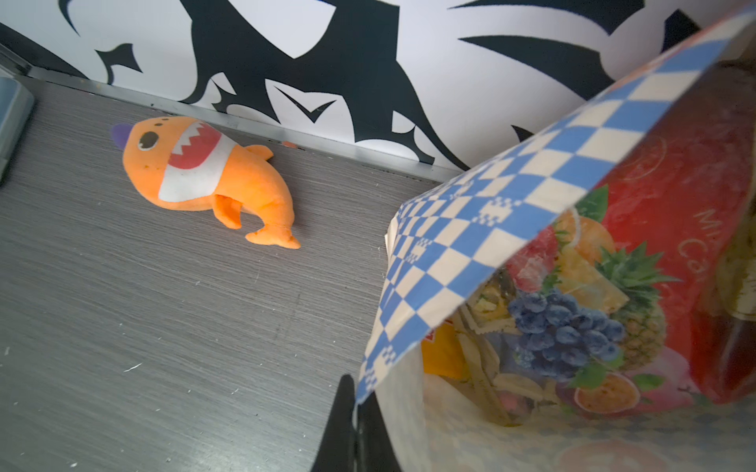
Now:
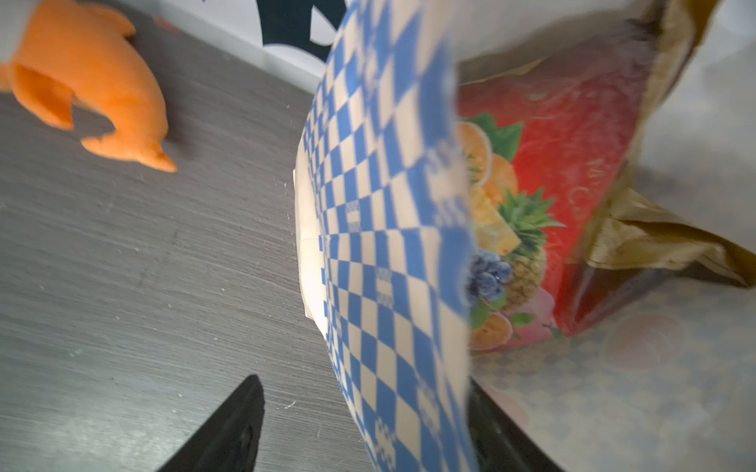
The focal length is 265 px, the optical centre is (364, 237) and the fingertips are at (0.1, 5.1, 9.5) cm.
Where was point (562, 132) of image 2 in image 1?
[656, 189]
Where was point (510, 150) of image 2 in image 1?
[599, 211]
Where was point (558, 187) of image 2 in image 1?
[663, 242]
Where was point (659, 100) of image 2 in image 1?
out of view
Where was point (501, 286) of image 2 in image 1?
[614, 345]
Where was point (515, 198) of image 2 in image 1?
[614, 256]
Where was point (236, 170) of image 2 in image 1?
[340, 241]
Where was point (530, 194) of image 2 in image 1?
[630, 251]
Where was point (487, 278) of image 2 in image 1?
[595, 336]
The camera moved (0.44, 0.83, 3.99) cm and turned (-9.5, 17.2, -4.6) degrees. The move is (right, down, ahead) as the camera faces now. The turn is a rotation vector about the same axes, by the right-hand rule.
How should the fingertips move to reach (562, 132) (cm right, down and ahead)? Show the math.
Match in image 1: (656, 189)
Lens distortion: small, but non-square pixels can throw off triangulation
Depth ~ 14.6 cm
Right of the camera ~ 10.9 cm
Down from the camera ~ -5.4 cm
Offset = (right, down, depth) - fingertips = (10.9, -5.4, 14.6) - (0.1, 5.1, 9.5) = (10.8, -10.5, 5.1) cm
Between the fingers? no
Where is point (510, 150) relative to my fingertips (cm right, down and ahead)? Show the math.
Match in image 1: (599, 211)
Lens distortion: small, but non-square pixels can throw off triangulation
Depth ~ 14.7 cm
Right of the camera ~ 8.1 cm
Down from the camera ~ -4.5 cm
Offset = (right, down, depth) - fingertips = (8.1, -4.5, 14.7) - (0.1, 5.1, 9.5) = (8.0, -9.6, 5.2) cm
Between the fingers? no
